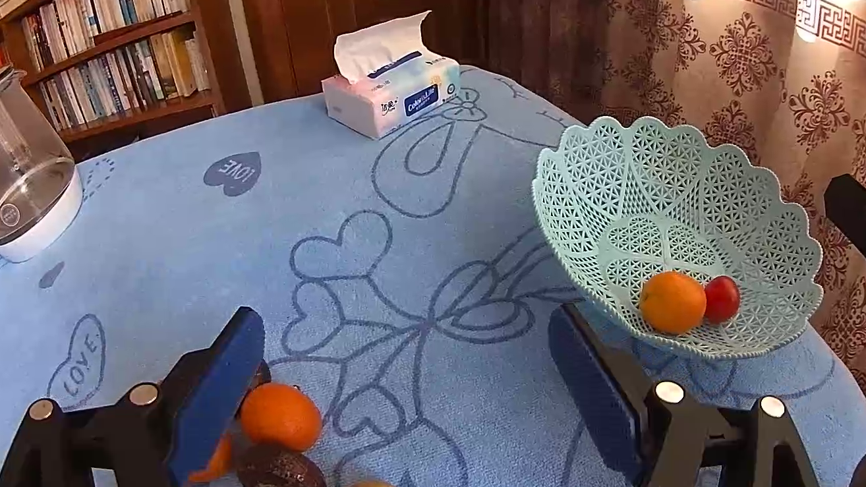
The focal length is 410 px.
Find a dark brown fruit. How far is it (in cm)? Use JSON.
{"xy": [279, 479], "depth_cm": 13.2}
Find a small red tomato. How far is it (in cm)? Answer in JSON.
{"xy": [723, 294], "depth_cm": 18.2}
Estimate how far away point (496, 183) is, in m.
0.328
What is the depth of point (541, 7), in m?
0.852
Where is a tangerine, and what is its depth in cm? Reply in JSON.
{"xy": [671, 304], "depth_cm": 18.3}
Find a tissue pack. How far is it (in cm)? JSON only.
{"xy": [389, 80], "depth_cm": 39.6}
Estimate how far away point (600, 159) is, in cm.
28.9
